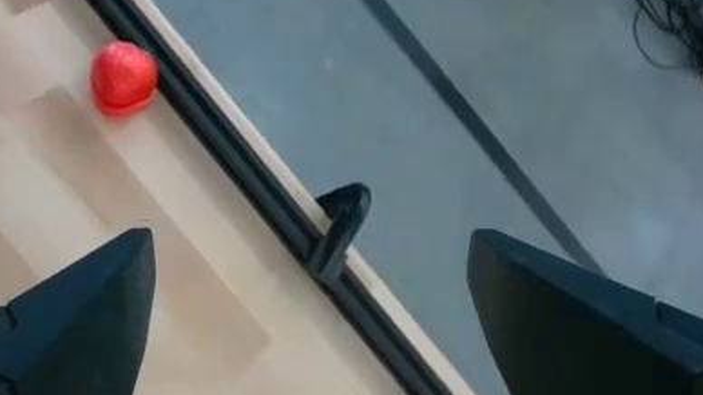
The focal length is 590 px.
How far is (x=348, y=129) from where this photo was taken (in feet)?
5.115

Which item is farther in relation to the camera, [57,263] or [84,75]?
[84,75]

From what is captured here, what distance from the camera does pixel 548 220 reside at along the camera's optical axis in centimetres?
189.8

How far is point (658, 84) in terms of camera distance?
247.6 centimetres

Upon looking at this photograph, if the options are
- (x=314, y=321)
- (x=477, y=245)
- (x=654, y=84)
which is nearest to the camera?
(x=477, y=245)

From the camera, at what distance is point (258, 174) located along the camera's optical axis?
412 mm

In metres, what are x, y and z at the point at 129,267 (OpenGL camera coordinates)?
(-0.033, -0.010, -0.085)

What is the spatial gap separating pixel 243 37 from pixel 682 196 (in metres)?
1.763

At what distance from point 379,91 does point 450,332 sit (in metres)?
0.663

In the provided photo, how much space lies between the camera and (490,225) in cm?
175.5

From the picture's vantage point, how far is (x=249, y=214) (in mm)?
417

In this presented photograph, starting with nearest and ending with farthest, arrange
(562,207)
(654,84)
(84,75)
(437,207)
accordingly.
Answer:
(84,75), (437,207), (562,207), (654,84)

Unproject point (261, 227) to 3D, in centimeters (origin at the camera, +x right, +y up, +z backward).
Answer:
(-6.5, -2.1, -42.0)

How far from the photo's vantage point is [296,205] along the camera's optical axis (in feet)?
1.382

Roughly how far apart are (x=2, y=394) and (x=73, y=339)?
0.014 metres

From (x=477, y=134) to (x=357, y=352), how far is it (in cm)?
146.7

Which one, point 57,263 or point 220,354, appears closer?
point 57,263

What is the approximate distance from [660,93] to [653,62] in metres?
0.136

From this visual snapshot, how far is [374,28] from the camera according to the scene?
170.6 centimetres

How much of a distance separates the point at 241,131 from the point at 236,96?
3.267 feet

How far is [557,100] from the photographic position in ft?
6.861

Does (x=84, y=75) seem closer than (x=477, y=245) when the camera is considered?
No

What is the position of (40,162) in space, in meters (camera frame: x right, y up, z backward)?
(-0.195, 0.022, -0.348)
